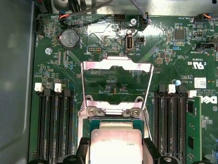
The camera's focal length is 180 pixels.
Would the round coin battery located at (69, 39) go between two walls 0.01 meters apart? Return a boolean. False
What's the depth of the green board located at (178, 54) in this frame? Roughly 0.203 meters
